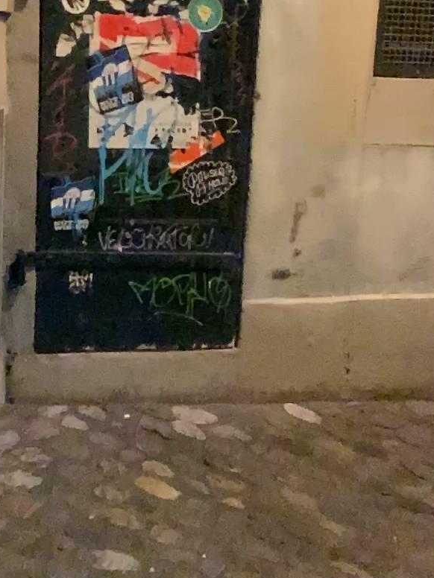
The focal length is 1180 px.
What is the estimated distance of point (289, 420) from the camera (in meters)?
3.27

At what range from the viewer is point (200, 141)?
124 inches

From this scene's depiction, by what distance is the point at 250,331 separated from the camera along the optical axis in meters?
3.32

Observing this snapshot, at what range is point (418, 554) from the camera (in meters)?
2.58

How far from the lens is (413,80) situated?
3.37 meters

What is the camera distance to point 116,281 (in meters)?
3.18

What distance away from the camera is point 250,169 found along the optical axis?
10.6ft

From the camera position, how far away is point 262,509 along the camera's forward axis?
2725 mm

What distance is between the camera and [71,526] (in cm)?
256
